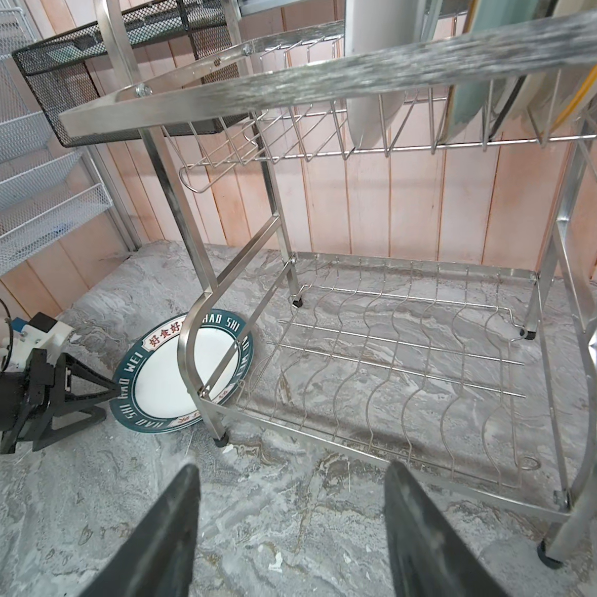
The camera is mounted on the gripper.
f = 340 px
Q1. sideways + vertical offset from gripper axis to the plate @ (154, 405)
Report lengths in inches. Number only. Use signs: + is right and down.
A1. [-7.5, 9.7]

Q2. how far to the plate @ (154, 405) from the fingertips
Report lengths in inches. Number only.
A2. 16.5

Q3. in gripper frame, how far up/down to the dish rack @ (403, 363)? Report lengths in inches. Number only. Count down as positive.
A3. 7.2

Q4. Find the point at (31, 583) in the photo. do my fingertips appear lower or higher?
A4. higher

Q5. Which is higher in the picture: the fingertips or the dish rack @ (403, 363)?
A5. the dish rack @ (403, 363)

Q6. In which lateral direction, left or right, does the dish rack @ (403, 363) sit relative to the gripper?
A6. right

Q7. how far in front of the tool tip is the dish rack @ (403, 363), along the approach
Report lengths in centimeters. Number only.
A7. 28.4

